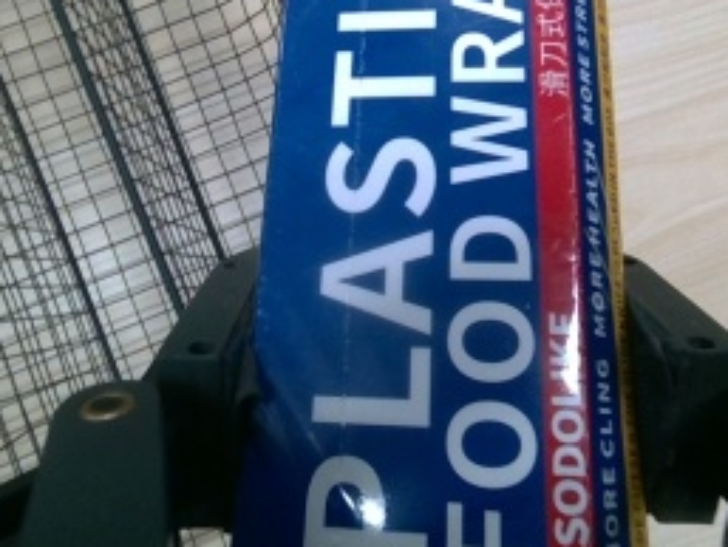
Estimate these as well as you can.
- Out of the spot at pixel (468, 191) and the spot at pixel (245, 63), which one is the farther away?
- The spot at pixel (245, 63).
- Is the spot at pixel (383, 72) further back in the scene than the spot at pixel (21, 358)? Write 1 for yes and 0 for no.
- 0
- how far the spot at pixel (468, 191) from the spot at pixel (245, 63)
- 11.1 inches.
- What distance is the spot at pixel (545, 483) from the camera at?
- 2.8 inches.
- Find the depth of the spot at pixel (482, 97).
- 3.3 inches.
